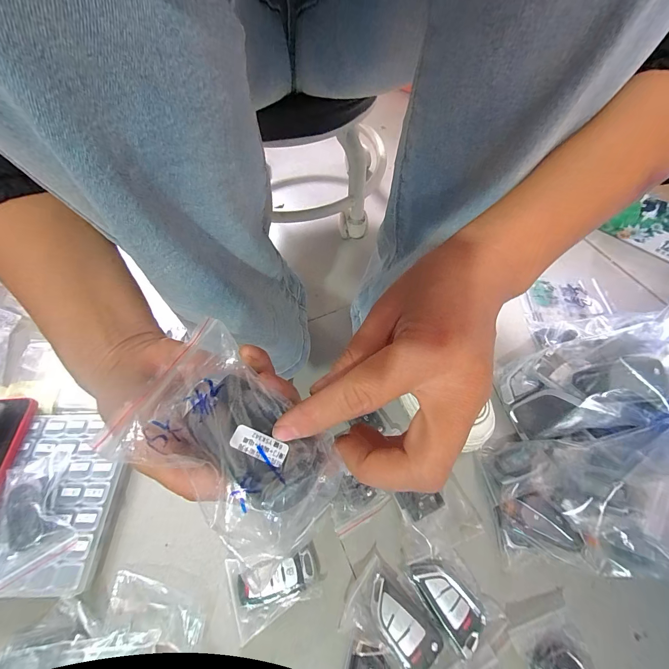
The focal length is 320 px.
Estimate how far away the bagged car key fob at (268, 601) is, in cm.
31.1
